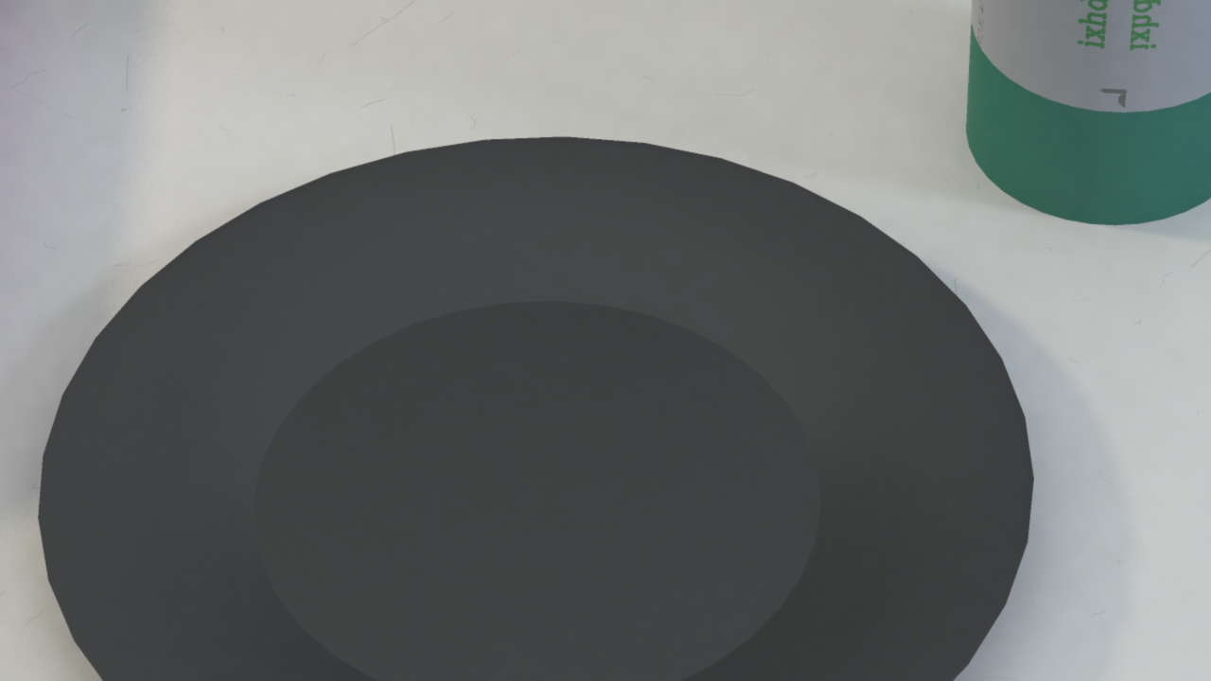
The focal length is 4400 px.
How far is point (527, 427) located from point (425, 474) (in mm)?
30

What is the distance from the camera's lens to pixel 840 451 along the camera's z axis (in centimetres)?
110.1

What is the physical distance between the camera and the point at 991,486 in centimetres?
108.1

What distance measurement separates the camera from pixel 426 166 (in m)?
1.17

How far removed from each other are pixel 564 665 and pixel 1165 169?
0.734 feet

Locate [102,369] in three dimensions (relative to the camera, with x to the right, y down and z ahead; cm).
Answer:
(-12.8, 0.7, 111.6)

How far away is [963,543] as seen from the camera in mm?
1069

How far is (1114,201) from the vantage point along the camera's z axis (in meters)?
1.16

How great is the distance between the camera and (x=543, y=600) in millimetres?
1070

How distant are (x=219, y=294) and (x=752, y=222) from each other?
0.14 meters

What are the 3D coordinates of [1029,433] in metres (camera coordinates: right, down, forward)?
(0.107, 0.024, 1.113)

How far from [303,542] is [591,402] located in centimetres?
8.5

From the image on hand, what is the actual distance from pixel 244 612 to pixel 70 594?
0.04m

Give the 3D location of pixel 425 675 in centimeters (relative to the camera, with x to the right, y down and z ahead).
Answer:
(-4.3, 8.0, 105.3)

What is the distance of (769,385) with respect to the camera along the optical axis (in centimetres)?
112.2

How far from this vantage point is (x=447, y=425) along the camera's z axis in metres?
1.11

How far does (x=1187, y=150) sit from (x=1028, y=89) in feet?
0.15

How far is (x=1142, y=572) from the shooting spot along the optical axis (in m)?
1.08
